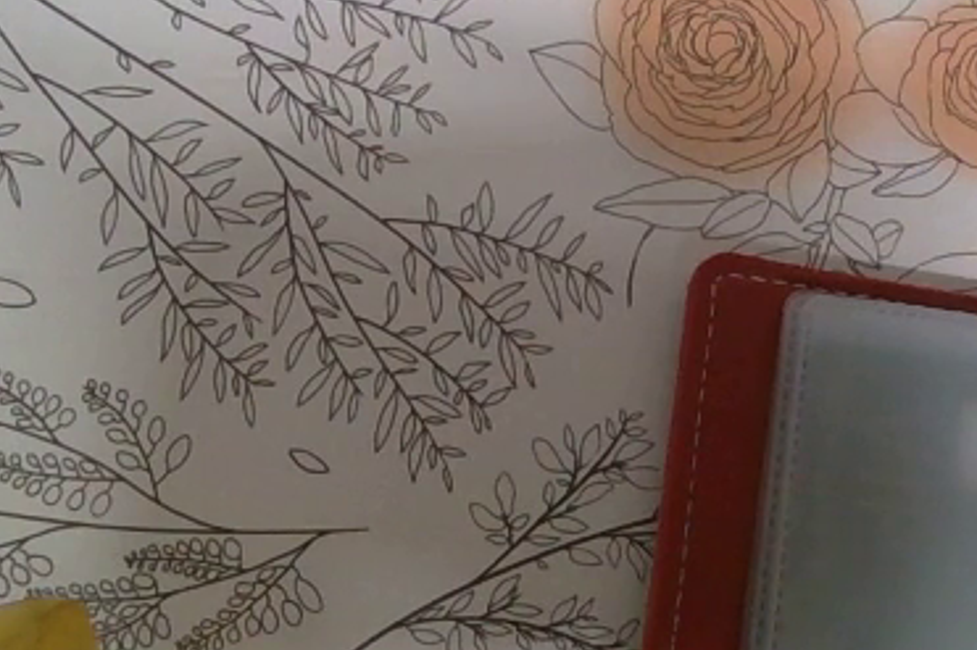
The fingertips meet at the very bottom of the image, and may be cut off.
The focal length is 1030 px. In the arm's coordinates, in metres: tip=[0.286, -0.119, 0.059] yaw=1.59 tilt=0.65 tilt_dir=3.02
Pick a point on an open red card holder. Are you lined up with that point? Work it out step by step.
Open red card holder: at (678, 630)
Going straight down, the gripper lands at: (568, 584)
Gap right in the picture ≈ 0.015 m
Gap up in the picture ≈ -0.005 m
Picture right, in the arm's axes = (cos(yaw), sin(yaw)) = (cos(1.59), sin(1.59)) = (-0.019, 1.000)
Picture up, in the arm's axes = (-sin(yaw), cos(yaw)) = (-1.000, -0.019)
Move = gap right * picture right + gap up * picture up = 0.015 * (-0.019, 1.000) + (-0.005) * (-1.000, -0.019) = (0.005, 0.015) m
New position = tip + move = (0.286, -0.119) + (0.005, 0.015) = (0.291, -0.104) m
Length of the move = sqrt(0.005^2 + 0.015^2) = 0.016 m
Lined up (within 0.02 m)? 0.016 < 0.02, so yes
